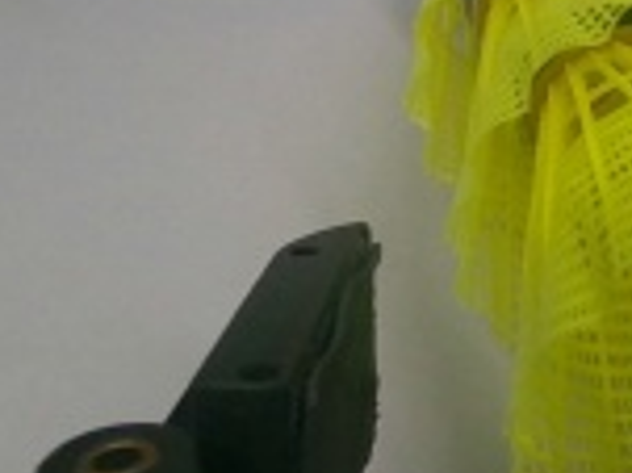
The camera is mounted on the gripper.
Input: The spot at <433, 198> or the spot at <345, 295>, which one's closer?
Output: spot at <345, 295>
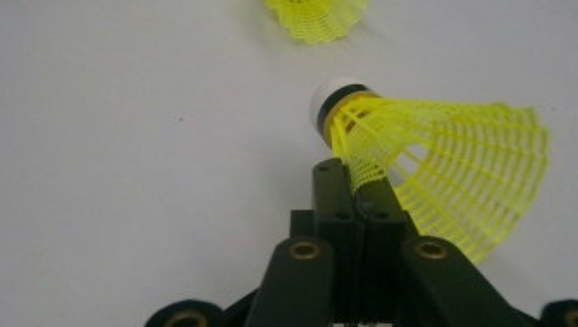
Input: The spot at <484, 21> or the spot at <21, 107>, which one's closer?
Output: spot at <21, 107>
